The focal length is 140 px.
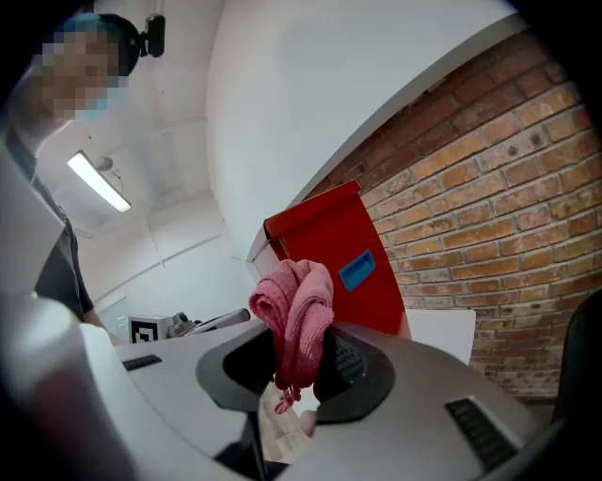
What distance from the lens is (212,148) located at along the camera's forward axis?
52.90 inches

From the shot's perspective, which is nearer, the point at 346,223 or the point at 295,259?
the point at 295,259

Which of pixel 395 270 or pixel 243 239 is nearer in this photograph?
pixel 395 270

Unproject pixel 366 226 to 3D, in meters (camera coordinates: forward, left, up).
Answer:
(0.238, -0.122, 0.036)

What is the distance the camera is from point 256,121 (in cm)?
57.3

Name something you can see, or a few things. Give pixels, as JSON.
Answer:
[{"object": "pink knitted cloth", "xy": [296, 305]}]

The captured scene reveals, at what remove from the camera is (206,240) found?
2.182 m

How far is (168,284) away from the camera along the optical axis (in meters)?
1.749

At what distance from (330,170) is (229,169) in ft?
3.582

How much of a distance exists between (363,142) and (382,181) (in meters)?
0.155

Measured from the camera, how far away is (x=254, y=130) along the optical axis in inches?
24.27

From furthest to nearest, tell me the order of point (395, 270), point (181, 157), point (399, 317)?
point (181, 157) > point (395, 270) > point (399, 317)

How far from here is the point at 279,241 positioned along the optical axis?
174 millimetres

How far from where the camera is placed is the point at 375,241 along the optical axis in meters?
0.242

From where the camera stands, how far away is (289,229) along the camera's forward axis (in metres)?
0.174

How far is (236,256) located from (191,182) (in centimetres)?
149.3

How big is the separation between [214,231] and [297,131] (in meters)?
2.367

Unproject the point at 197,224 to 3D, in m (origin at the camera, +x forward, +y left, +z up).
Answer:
(2.169, 1.776, 0.392)
